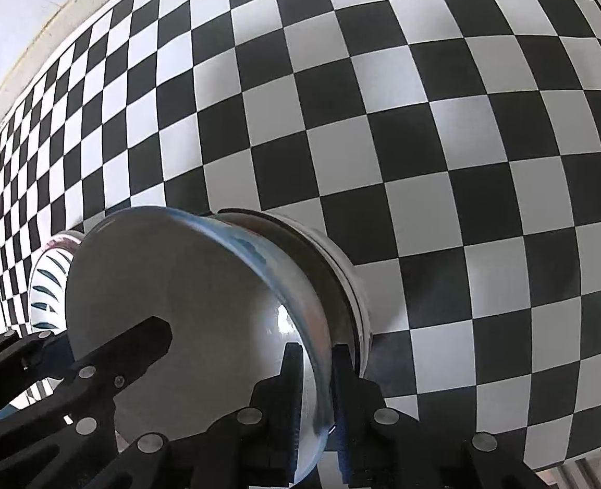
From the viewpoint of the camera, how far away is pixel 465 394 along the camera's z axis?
5.68 inches

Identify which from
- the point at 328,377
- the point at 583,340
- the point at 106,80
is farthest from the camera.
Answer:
the point at 106,80

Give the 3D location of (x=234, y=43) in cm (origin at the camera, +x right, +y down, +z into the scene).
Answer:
(-4.5, -13.2, 18.0)

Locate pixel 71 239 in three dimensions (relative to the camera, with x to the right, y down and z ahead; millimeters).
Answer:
(-166, -7, 192)

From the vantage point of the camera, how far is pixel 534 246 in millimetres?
131

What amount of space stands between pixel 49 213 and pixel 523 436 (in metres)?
0.431

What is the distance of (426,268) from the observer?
15.0 cm

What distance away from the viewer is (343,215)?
0.163 meters

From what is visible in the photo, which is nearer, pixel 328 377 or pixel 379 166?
pixel 328 377

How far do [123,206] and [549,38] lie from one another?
304mm

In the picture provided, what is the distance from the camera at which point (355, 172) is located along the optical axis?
160 millimetres

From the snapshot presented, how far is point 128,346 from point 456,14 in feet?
0.768

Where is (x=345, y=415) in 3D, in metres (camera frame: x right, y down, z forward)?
(0.011, 0.045, 0.077)

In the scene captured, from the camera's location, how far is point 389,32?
0.489 ft

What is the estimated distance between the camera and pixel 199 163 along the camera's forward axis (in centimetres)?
19.0

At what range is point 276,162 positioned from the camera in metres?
0.173

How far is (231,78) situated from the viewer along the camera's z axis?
7.12 inches

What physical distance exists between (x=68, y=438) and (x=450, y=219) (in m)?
0.174

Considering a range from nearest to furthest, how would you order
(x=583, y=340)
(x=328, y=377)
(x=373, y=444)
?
(x=373, y=444), (x=328, y=377), (x=583, y=340)

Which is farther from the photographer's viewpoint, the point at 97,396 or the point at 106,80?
the point at 106,80

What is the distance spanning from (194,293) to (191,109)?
12.0 cm

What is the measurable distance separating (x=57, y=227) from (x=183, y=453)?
0.944ft

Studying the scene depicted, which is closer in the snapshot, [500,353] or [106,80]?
[500,353]
